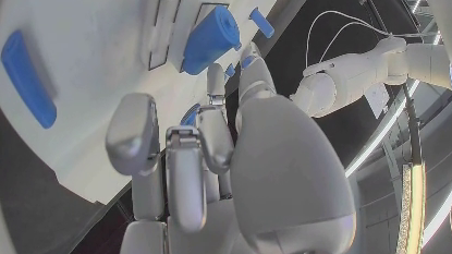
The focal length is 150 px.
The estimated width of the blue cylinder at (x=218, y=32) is 2.8 cm.
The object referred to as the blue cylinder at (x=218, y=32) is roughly 6.0 cm long.
